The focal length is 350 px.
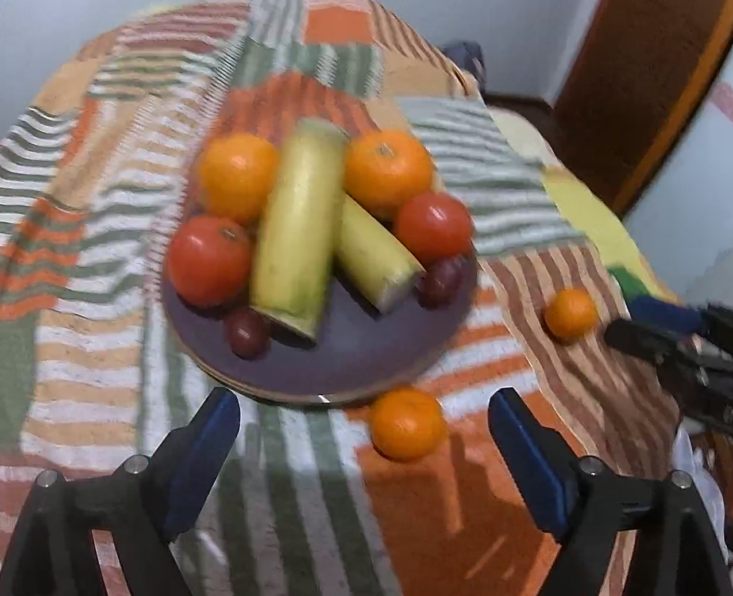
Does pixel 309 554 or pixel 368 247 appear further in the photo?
pixel 368 247

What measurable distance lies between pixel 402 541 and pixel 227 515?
0.076 meters

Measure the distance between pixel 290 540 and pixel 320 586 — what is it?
24mm

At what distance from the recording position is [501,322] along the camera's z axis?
8.45 inches

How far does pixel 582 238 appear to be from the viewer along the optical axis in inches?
10.48

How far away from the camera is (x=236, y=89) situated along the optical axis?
33.5 cm

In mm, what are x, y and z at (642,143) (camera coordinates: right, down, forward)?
(1435, -798, 1288)

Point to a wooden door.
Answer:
[651, 58]

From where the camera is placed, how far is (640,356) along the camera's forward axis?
0.140m

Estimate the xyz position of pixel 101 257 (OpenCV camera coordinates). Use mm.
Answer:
(-189, -29, 200)

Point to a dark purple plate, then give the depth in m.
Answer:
[364, 352], 0.183 m

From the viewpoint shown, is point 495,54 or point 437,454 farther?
point 495,54

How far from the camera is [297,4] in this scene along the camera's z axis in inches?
18.41

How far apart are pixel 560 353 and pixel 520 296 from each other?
0.159 ft

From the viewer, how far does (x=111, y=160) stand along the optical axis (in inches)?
10.16

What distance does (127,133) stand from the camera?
0.277 meters

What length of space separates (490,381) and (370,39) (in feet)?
1.768

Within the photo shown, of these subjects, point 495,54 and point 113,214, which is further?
point 495,54

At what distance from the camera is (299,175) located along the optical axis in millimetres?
168
